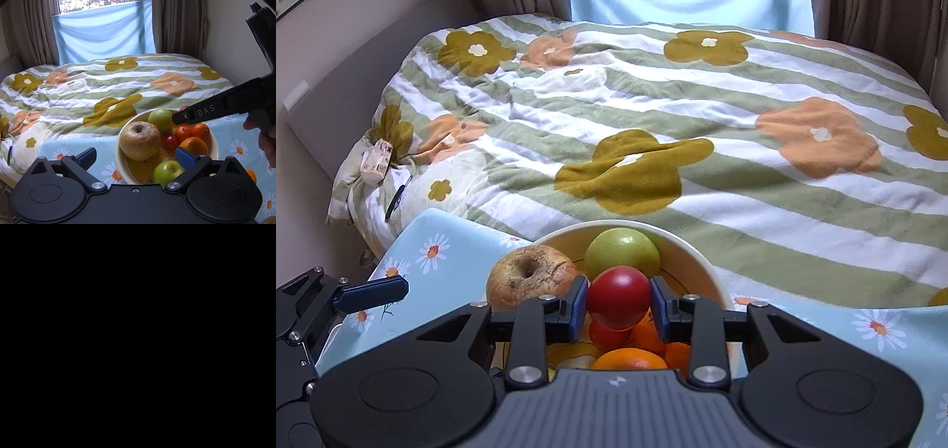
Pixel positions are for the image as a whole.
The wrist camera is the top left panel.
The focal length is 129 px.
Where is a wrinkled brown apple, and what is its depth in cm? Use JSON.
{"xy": [140, 139], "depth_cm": 20.2}
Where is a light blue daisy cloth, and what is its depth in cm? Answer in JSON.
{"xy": [68, 149], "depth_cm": 27.1}
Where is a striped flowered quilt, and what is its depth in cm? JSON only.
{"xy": [103, 86], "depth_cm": 79.9}
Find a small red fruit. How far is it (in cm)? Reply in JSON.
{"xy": [171, 141], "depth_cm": 23.9}
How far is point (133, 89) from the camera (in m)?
0.738
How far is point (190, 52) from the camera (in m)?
1.221
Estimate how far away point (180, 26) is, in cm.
102.4
